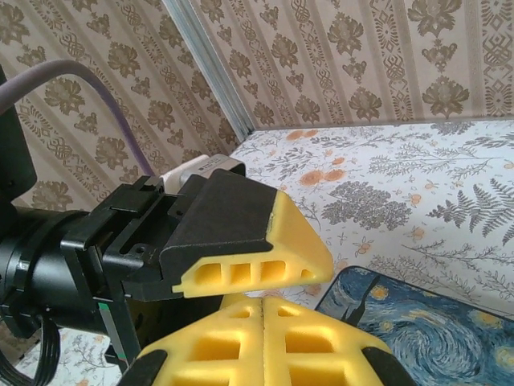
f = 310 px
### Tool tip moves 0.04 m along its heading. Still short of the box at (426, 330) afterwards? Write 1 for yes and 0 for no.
1

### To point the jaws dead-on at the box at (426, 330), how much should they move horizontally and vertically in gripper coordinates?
right: 4.4 in, down: 3.9 in

